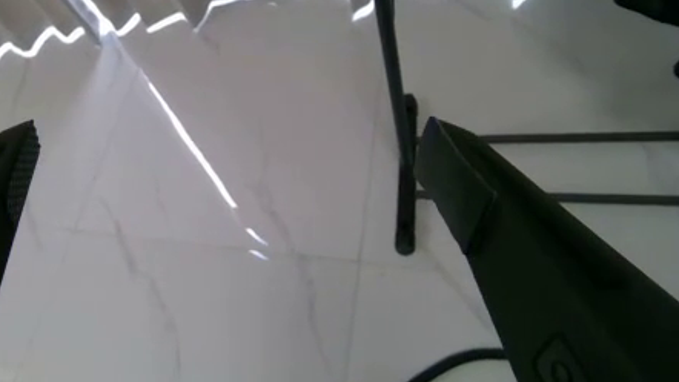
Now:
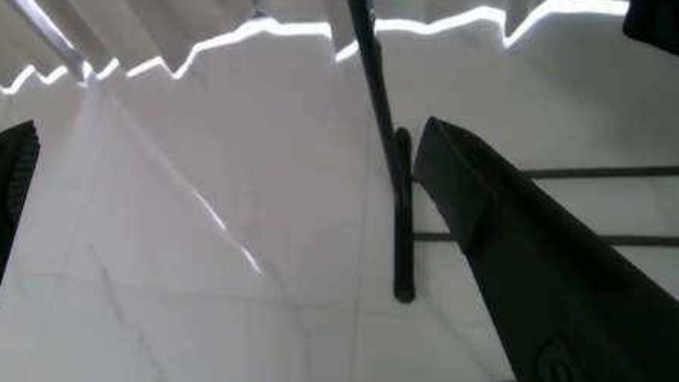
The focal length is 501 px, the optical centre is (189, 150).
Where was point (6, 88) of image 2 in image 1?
[25, 51]
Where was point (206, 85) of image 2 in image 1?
[223, 45]
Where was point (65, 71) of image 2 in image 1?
[83, 32]
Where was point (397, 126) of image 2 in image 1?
[406, 91]
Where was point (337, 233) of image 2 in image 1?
[343, 191]
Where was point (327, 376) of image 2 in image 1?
[330, 320]
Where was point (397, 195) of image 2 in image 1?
[402, 156]
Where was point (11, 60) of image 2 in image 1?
[31, 21]
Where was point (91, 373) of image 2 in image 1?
[105, 317]
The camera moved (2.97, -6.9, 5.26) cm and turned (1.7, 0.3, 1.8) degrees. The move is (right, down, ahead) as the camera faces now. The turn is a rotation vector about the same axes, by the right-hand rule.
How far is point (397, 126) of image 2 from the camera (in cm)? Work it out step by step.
Same point in image 1: (406, 91)
Lens distortion: small
With the camera's turn undone = (406, 91) rotated by (-1.7, -0.3, -1.8) degrees = (400, 99)
Shift in y = 99 − 126 = -27 px
Pixels from centre = 99 − 150 = -51 px
Depth = (focal length × move down − pixels from centre × move ahead) ÷ shift = (501 × (-6.9) − (-51) × 5.26) ÷ (-27) = (-3456.9 − (-268.26)) ÷ (-27) = -3188.64 ÷ (-27) = 118.1 cm
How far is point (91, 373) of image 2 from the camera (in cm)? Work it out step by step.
Same point in image 1: (105, 317)
Lens distortion: small
With the camera's turn undone = (105, 317) rotated by (-1.7, -0.3, -1.8) degrees = (107, 336)
Shift in y = 336 − 373 = -37 px
Pixels from centre = 336 − 150 = 186 px
Depth = (focal length × move down − pixels from centre × move ahead) ÷ shift = (501 × (-6.9) − 186 × 5.26) ÷ (-37) = (-3456.9 − 978.36) ÷ (-37) = -4435.26 ÷ (-37) = 119.9 cm
